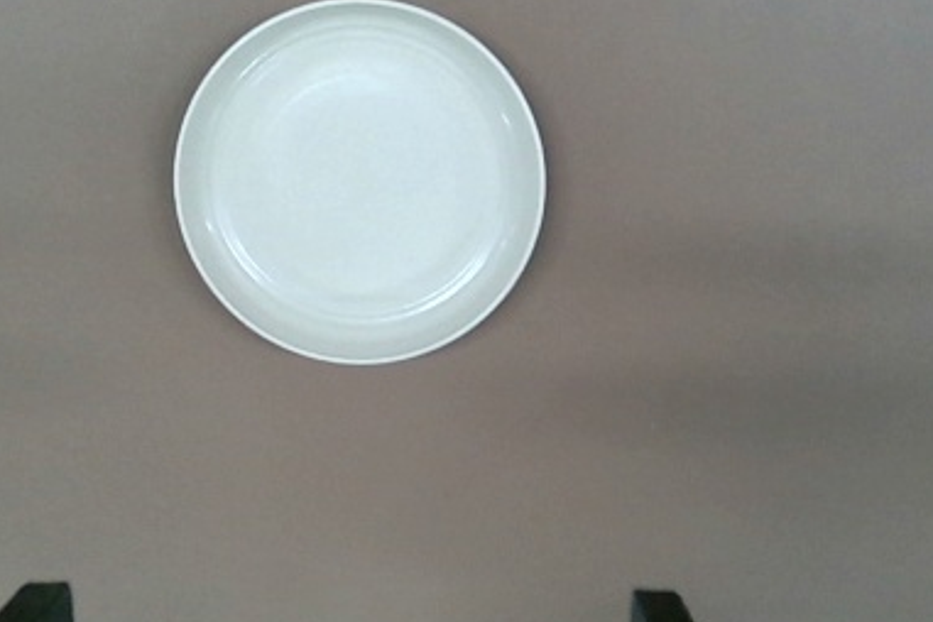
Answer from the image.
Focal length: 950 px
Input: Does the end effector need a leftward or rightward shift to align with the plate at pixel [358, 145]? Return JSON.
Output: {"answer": "left"}
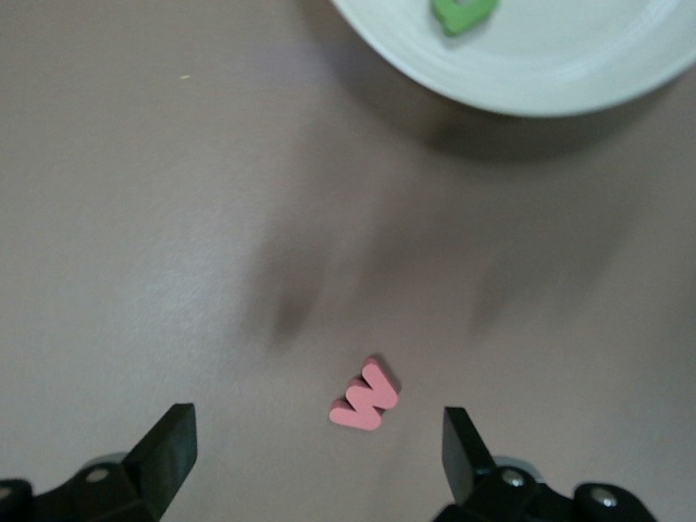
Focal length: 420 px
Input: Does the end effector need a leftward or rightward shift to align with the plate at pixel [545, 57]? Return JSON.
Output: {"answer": "right"}
